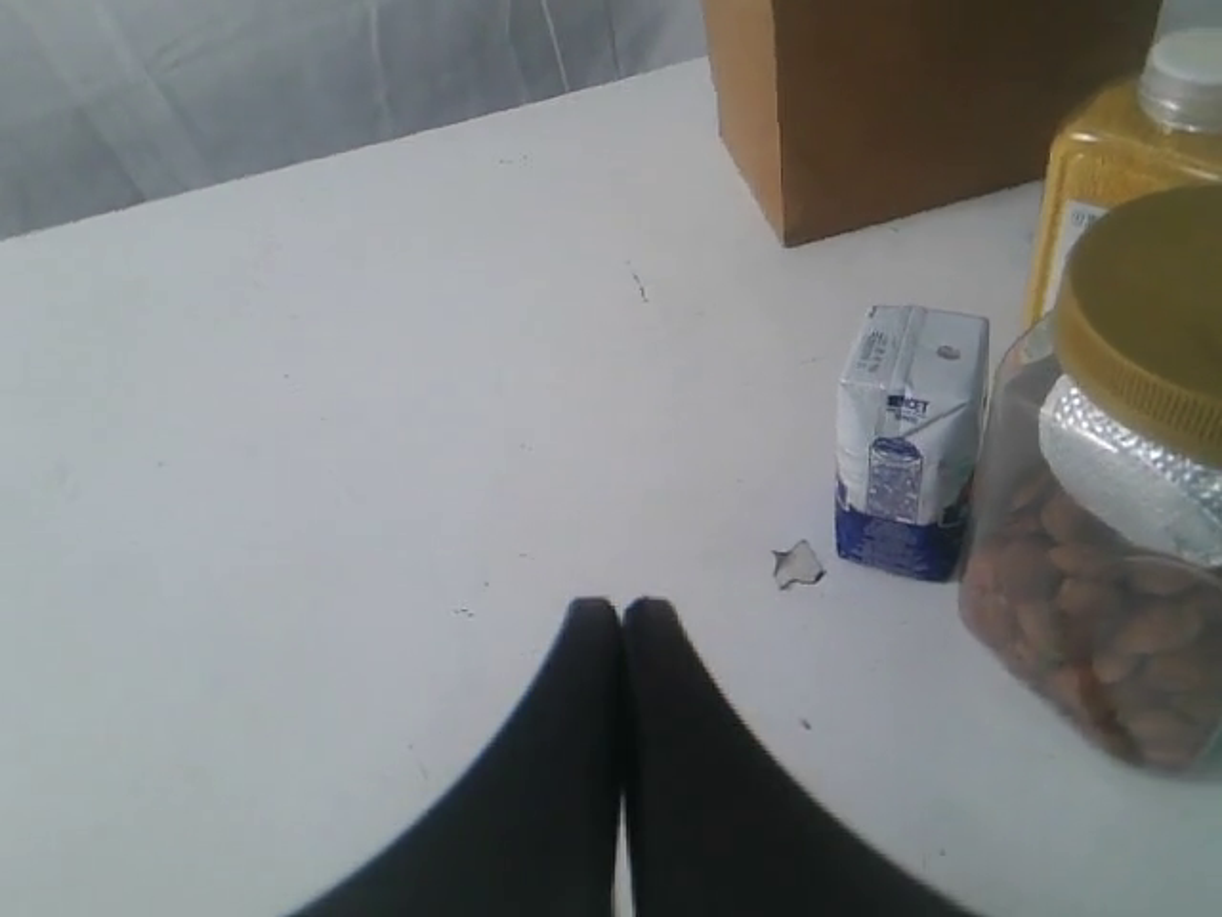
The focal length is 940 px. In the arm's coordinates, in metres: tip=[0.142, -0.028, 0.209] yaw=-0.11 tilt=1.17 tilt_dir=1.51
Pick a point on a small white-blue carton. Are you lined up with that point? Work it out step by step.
Small white-blue carton: at (911, 446)
Spot straight below the gripper: below the picture
Gap right in the picture ≈ 0.087 m
Gap up in the picture ≈ 0.160 m
Picture right, in the arm's axes = (cos(yaw), sin(yaw)) = (cos(-0.11), sin(-0.11)) = (0.994, -0.110)
Picture up, in the arm's axes = (-sin(yaw), cos(yaw)) = (0.110, 0.994)
Move = gap right × picture right + gap up × picture up = 0.087 × (0.994, -0.110) + 0.160 × (0.110, 0.994) = (0.104, 0.149) m
Target = tip + move = (0.142, -0.028) + (0.104, 0.149) = (0.246, 0.121) m
Length of the move = √(0.104² + 0.149²) = 0.182 m
Lined up (within 0.02 m)? 0.182 ≥ 0.02, so no
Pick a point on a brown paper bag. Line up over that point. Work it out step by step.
Brown paper bag: at (898, 106)
Spot straight below the gripper: below the picture
Gap right in the picture ≈ 0.128 m
Gap up in the picture ≈ 0.375 m
Picture right, in the arm's axes = (cos(yaw), sin(yaw)) = (cos(-0.11), sin(-0.11)) = (0.994, -0.110)
Picture up, in the arm's axes = (-sin(yaw), cos(yaw)) = (0.110, 0.994)
Move = gap right × picture right + gap up × picture up = 0.128 × (0.994, -0.110) + 0.375 × (0.110, 0.994) = (0.168, 0.359) m
Target = tip + move = (0.142, -0.028) + (0.168, 0.359) = (0.310, 0.331) m
Length of the move = √(0.168² + 0.359²) = 0.396 m
Lined up to begin with (within 0.02 m)? 0.396 ≥ 0.02, so no
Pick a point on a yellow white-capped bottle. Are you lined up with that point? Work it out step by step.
Yellow white-capped bottle: at (1117, 172)
Spot straight below the gripper: below the picture
Gap right in the picture ≈ 0.174 m
Gap up in the picture ≈ 0.246 m
Picture right, in the arm's axes = (cos(yaw), sin(yaw)) = (cos(-0.11), sin(-0.11)) = (0.994, -0.110)
Picture up, in the arm's axes = (-sin(yaw), cos(yaw)) = (0.110, 0.994)
Move = gap right × picture right + gap up × picture up = 0.174 × (0.994, -0.110) + 0.246 × (0.110, 0.994) = (0.200, 0.225) m
Target = tip + move = (0.142, -0.028) + (0.200, 0.225) = (0.342, 0.197) m
Length of the move = √(0.200² + 0.225²) = 0.301 m
Lined up (within 0.02 m)? 0.301 ≥ 0.02, so no
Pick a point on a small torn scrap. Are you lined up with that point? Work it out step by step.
Small torn scrap: at (797, 562)
Spot straight below the gripper: below the picture
Gap right in the picture ≈ 0.053 m
Gap up in the picture ≈ 0.172 m
Picture right, in the arm's axes = (cos(yaw), sin(yaw)) = (cos(-0.11), sin(-0.11)) = (0.994, -0.110)
Picture up, in the arm's axes = (-sin(yaw), cos(yaw)) = (0.110, 0.994)
Move = gap right × picture right + gap up × picture up = 0.053 × (0.994, -0.110) + 0.172 × (0.110, 0.994) = (0.072, 0.165) m
Target = tip + move = (0.142, -0.028) + (0.072, 0.165) = (0.214, 0.137) m
Length of the move = √(0.072² + 0.165²) = 0.180 m
Lined up (within 0.02 m)? 0.180 ≥ 0.02, so no
